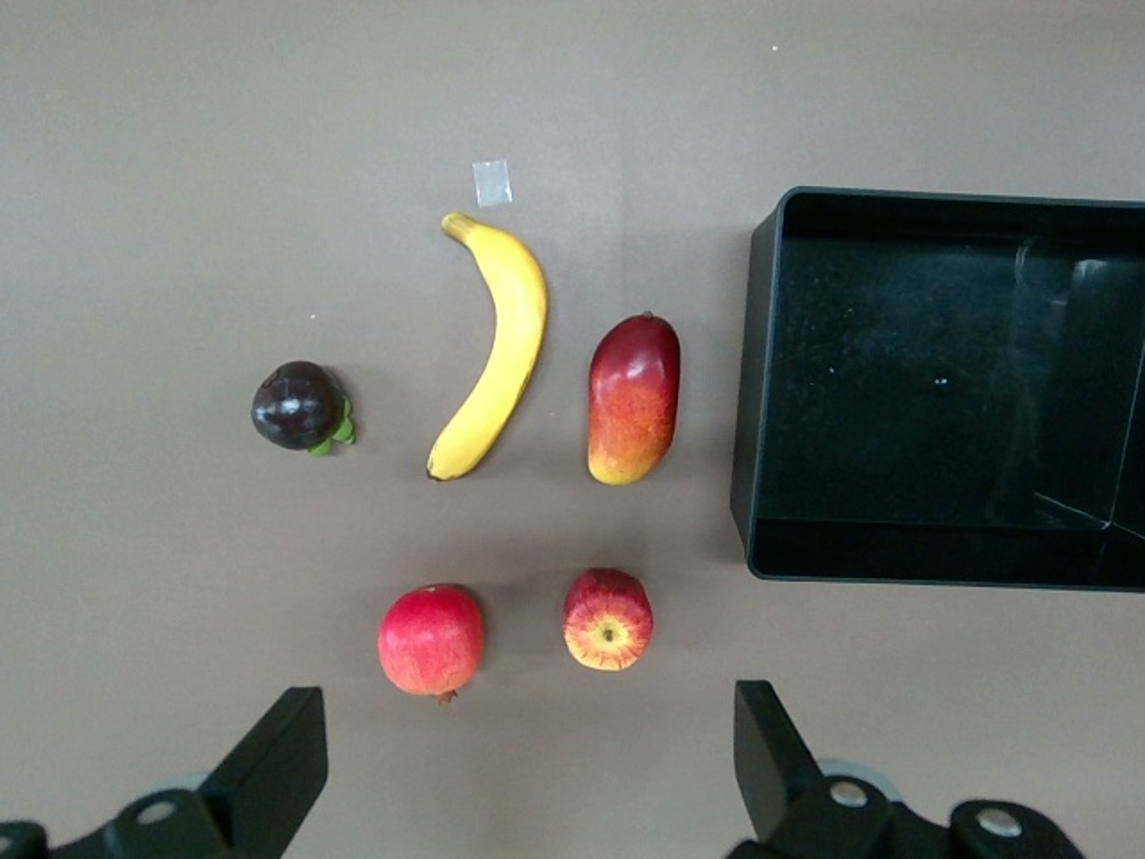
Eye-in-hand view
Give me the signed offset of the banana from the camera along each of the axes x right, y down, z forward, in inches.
(-2.2, -2.5, 19.1)

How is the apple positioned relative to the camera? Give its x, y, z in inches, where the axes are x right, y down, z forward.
(0.9, 5.0, 19.1)

